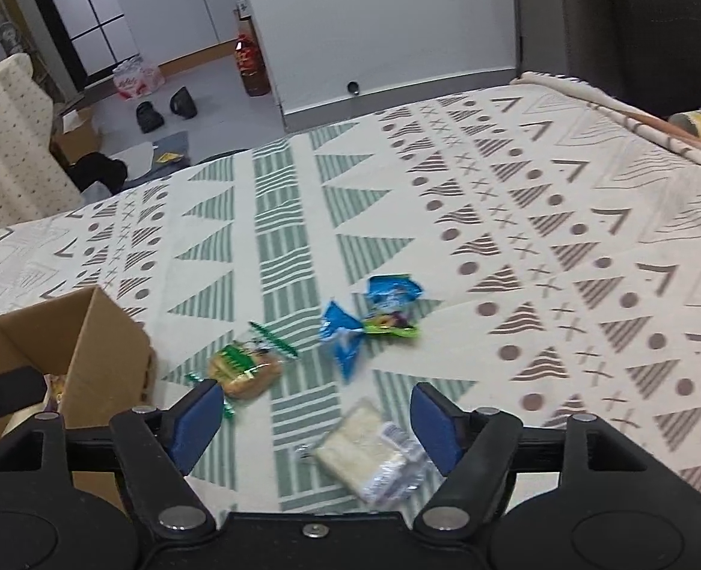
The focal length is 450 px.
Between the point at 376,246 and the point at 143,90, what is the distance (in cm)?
238.4

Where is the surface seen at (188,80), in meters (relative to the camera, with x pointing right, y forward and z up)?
(-0.899, 2.233, 1.159)

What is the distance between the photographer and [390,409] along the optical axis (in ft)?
1.055

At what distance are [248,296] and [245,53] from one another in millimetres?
1663

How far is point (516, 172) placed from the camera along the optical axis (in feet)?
1.543

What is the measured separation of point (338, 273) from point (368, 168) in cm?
16.9

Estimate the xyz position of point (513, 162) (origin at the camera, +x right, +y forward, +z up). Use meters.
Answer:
(0.190, 0.481, 0.139)

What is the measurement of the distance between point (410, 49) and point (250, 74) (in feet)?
2.407

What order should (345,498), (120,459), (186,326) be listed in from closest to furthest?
(120,459)
(345,498)
(186,326)

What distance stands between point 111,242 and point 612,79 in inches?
31.32

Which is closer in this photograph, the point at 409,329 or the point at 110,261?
the point at 409,329

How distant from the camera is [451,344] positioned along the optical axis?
1.156ft

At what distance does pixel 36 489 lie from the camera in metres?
0.052

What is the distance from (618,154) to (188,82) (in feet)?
7.671

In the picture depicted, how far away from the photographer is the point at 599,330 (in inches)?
12.86

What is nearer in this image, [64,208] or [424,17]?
[64,208]

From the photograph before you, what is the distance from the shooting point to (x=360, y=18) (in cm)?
134.0

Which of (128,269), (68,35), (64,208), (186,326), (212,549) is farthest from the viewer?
(68,35)

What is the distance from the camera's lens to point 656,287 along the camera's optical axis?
1.092 ft

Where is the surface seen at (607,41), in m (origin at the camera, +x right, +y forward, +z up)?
(0.409, 0.538, 0.373)

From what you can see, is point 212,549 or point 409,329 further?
point 409,329

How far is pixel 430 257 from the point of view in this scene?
41.7cm

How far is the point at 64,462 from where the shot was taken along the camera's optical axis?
63 millimetres
